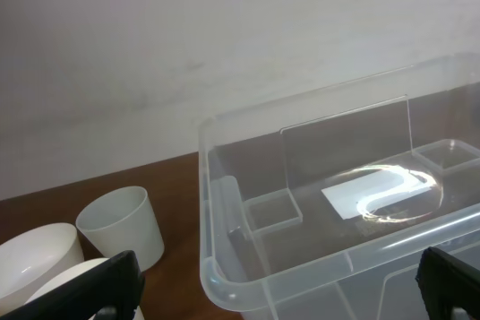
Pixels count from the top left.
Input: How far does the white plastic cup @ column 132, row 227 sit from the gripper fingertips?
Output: 267 millimetres.
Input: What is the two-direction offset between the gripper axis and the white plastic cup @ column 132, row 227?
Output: 160 millimetres to the left / 125 millimetres down.
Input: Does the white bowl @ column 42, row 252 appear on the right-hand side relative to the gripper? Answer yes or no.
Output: No.
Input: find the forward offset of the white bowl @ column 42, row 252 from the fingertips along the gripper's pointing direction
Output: 211 millimetres.
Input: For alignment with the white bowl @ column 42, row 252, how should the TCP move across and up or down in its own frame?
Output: 311 millimetres to the left / 196 millimetres down.
